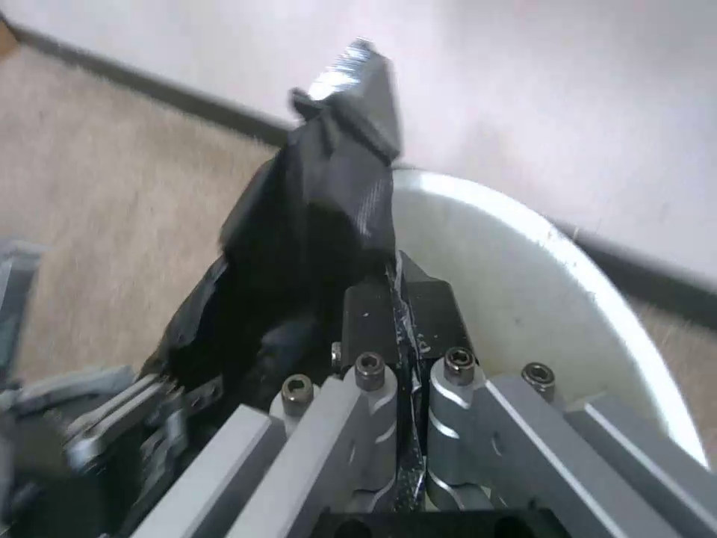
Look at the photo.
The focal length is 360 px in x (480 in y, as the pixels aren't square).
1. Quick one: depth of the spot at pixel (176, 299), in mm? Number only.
569
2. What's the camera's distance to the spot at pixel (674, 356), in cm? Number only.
41
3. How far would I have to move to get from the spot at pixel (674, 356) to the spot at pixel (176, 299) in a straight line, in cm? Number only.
67
